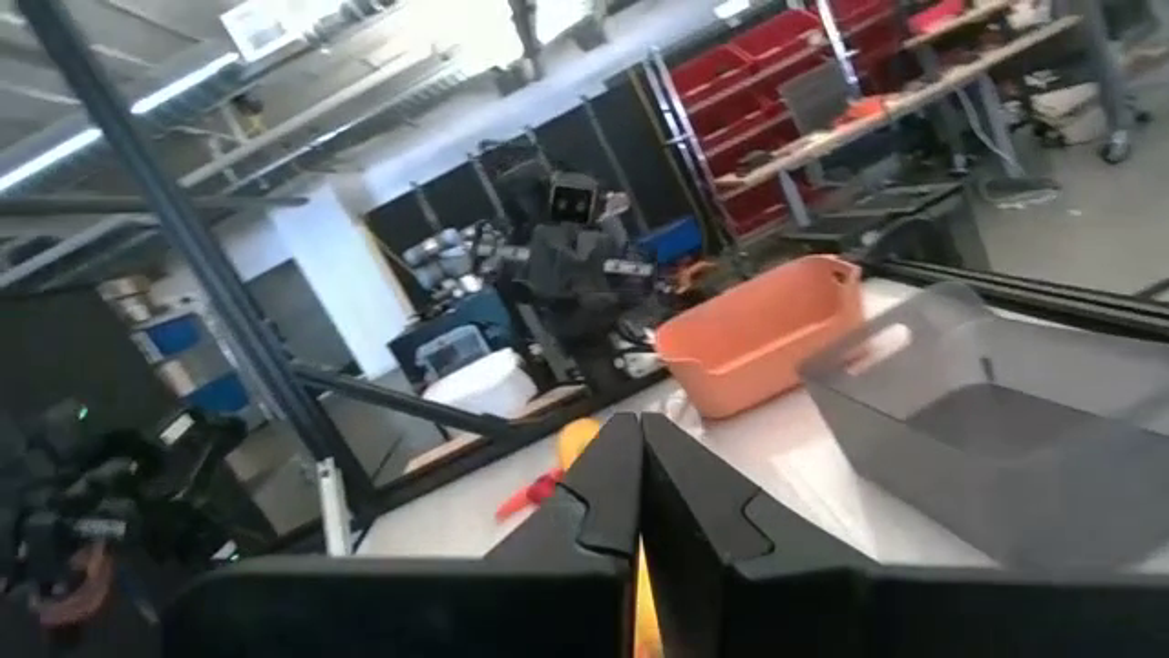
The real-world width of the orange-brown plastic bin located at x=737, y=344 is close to 7.2 inches.
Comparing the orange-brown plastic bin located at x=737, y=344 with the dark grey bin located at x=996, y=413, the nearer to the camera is the dark grey bin.
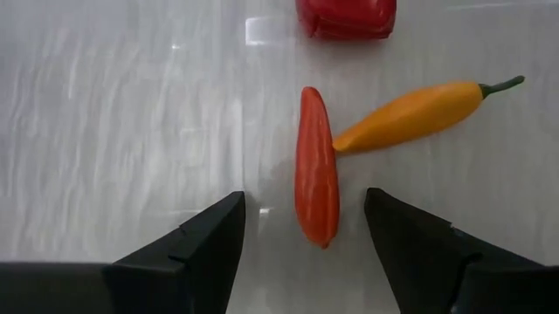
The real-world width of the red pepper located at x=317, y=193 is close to 0.5 inches.
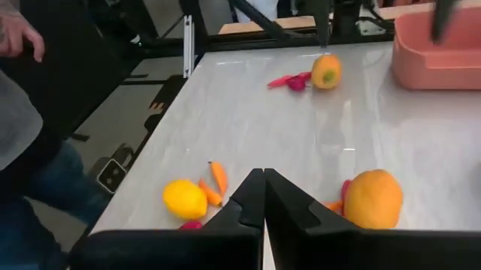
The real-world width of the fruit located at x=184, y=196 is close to 2.4 inches.
